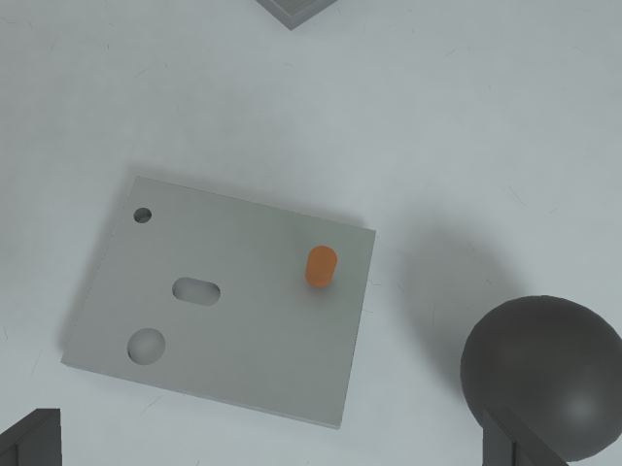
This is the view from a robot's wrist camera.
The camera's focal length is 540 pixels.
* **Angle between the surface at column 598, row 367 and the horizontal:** 9 deg
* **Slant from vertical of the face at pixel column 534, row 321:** 53 deg
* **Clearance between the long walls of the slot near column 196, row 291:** 1.0 cm
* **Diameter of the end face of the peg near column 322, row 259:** 1.1 cm
